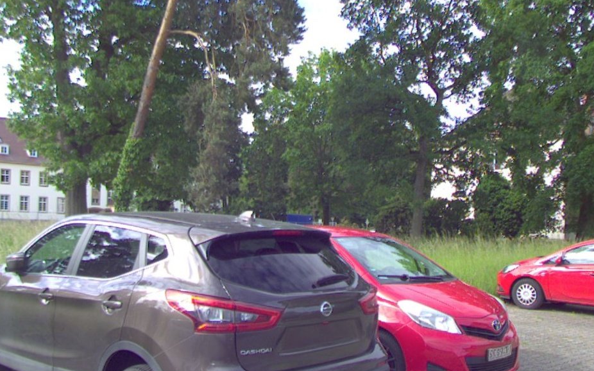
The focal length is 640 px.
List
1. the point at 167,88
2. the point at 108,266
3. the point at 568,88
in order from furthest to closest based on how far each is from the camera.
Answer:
the point at 568,88
the point at 167,88
the point at 108,266

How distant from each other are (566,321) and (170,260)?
30.0 ft

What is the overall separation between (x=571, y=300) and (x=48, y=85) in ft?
80.3

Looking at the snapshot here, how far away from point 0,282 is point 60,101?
2608cm

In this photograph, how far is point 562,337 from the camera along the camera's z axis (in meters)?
9.39

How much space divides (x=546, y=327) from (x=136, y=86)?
872 inches

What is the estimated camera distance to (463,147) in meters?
39.2

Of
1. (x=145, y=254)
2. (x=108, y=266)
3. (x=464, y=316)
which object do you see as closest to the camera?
(x=145, y=254)

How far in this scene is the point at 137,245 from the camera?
13.7ft

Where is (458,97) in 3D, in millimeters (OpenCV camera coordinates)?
(10496, -5472, 42835)

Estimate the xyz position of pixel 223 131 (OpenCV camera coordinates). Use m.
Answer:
(-3.05, -2.11, 26.26)

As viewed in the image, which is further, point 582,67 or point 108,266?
point 582,67

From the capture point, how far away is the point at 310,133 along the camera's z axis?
54.4 meters

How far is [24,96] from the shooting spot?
31423mm

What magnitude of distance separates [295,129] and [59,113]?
26352 millimetres

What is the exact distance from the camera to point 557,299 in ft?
41.2

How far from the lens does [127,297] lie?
12.3 ft

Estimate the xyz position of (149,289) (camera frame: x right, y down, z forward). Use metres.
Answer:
(-0.88, 0.60, 3.72)

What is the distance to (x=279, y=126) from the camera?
58413 mm

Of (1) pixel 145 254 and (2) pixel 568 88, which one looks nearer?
(1) pixel 145 254

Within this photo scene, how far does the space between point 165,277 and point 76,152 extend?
2910 cm

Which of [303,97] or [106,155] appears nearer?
[106,155]

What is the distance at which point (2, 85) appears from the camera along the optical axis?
29694mm
